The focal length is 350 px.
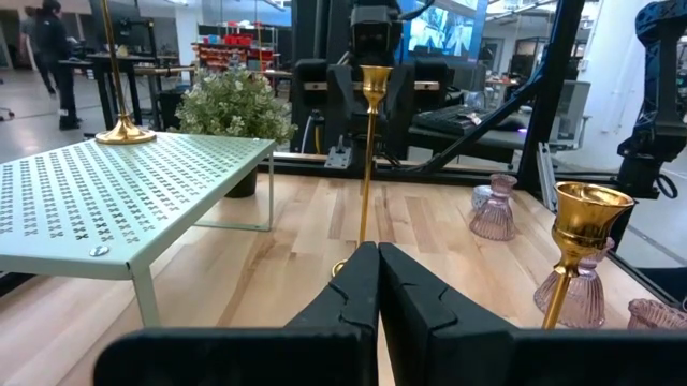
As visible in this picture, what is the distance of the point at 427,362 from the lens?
0.199 feet

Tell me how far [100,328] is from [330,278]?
0.779ft

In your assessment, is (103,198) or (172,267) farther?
(172,267)

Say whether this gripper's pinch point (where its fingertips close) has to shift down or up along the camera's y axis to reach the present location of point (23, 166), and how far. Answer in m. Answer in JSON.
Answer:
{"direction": "up", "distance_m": 0.047}

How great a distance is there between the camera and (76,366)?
295 mm

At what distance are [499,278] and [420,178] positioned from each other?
33.6 cm

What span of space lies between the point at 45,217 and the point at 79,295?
0.617ft

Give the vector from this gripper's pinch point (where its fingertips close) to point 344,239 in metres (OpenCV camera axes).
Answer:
(-0.014, 0.044, 0.397)

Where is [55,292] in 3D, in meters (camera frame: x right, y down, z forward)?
(-0.318, 0.105, 0.375)

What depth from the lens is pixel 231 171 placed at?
1.131 feet

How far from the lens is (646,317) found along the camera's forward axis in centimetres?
33.7

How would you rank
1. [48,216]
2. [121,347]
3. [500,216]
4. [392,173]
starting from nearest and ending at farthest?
[121,347] → [48,216] → [500,216] → [392,173]

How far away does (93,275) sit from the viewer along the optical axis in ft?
0.620

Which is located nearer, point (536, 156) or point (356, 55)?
point (356, 55)

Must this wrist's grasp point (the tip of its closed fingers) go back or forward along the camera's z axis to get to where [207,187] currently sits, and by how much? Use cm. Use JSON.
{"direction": "forward", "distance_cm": 19.0}

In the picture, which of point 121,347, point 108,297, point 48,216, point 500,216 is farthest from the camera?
point 500,216

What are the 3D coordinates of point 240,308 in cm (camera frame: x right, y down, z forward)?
(-11.1, 11.8, 36.5)

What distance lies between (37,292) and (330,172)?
502 millimetres

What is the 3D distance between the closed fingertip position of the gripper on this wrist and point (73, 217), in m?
0.233

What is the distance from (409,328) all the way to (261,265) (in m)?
0.391

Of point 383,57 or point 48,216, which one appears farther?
point 383,57

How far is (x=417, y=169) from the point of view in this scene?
75.6 centimetres

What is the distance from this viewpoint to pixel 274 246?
1.569 feet

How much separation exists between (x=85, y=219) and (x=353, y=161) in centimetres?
54.8

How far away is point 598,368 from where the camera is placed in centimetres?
3.6

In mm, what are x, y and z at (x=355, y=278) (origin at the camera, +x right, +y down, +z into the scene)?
(2, 19, 79)

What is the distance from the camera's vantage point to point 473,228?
1.814 ft
